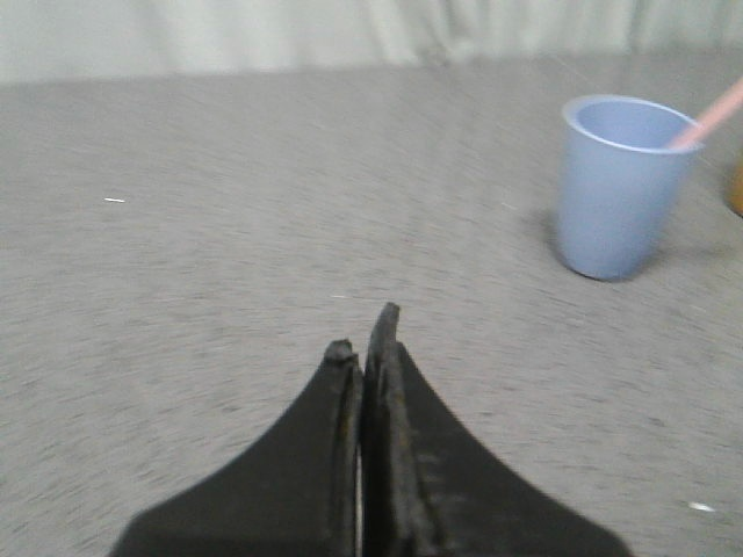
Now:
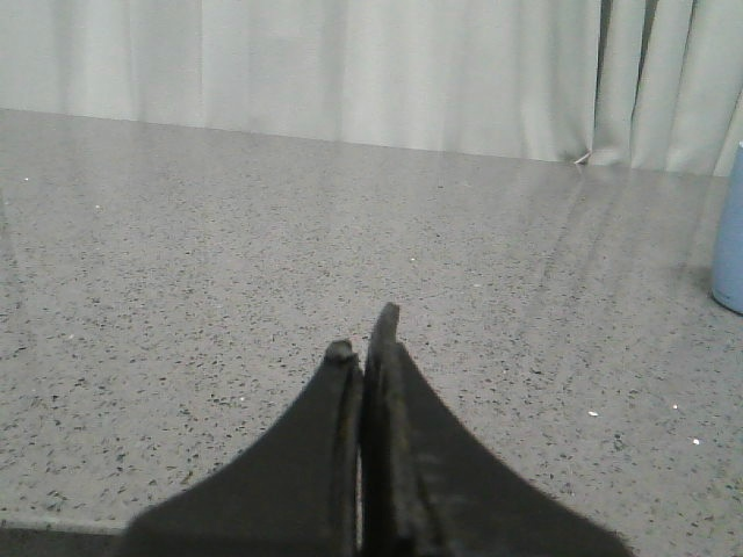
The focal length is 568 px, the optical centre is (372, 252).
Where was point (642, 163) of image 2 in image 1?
[500, 50]
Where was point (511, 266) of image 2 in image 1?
[365, 249]
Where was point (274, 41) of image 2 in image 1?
out of view
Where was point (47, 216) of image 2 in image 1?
out of view
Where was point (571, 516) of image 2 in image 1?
on the gripper
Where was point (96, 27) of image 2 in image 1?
out of view
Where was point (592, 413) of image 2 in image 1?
hidden
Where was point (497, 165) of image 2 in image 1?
[352, 77]
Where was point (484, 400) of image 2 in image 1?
hidden
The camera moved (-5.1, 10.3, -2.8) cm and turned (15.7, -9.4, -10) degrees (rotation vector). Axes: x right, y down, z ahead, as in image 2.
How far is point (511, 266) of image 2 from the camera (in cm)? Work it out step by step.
Match in image 1: (365, 249)
Lens distortion: small
With the camera's turn undone = (365, 249) rotated by (-15.7, 9.4, 10) degrees = (447, 416)
Shift in y = 416 - 266 = 150 px
Pixels from centre = 416 - 252 = 164 px
Depth = (focal length · move down - pixels from centre · move ahead) / shift = (568 · 10.3 - 164 · (-2.8)) / 150 = (5850.4 - (-459.2)) / 150 = 6309.6 / 150 = 42.1 cm
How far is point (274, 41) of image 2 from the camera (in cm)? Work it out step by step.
Match in image 1: out of view, so can't triangulate
Depth ≈ 72.4 cm
